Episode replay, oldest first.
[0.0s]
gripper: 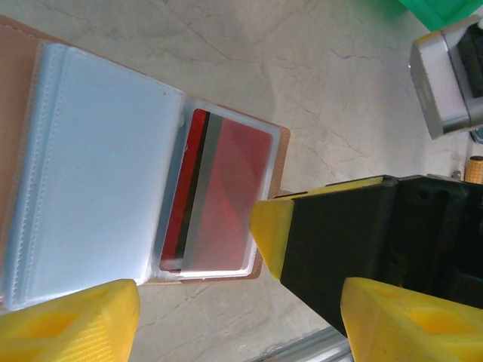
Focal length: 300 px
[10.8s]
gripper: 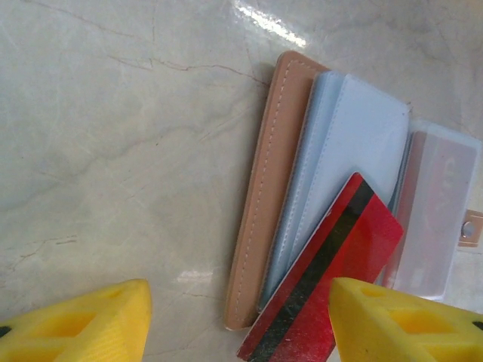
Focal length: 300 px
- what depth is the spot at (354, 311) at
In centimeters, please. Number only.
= 8
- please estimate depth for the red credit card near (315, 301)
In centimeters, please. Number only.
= 12
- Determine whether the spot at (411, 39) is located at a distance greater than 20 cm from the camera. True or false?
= false
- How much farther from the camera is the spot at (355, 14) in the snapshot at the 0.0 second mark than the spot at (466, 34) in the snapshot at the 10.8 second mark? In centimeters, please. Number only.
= 6
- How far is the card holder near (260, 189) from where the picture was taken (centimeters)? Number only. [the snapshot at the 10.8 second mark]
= 11
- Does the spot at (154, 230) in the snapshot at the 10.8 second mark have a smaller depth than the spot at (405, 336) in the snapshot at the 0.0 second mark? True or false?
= false
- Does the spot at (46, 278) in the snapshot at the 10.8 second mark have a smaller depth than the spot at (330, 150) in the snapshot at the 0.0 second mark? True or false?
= true
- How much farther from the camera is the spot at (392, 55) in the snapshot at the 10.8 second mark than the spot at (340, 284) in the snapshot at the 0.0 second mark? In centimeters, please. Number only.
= 4
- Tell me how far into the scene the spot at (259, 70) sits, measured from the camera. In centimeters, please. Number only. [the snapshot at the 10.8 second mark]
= 11
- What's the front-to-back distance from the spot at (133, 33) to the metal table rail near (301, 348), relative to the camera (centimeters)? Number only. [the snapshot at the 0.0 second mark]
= 12
